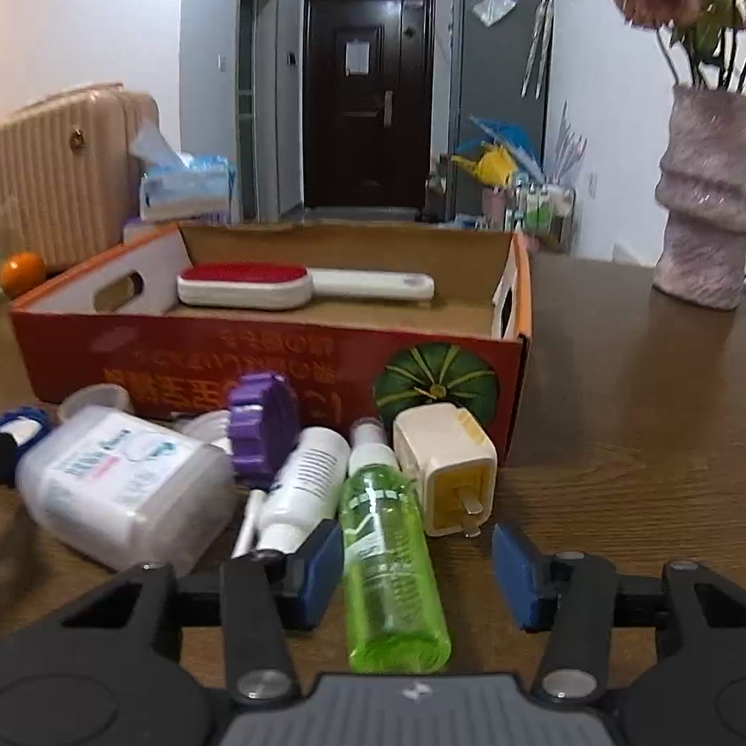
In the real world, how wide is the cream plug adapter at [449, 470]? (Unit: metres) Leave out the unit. 0.034
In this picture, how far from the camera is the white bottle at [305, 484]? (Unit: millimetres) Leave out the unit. 203
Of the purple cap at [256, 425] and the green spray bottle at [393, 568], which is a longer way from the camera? purple cap
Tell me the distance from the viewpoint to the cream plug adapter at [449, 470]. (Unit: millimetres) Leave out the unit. 197
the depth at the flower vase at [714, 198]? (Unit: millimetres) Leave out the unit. 430
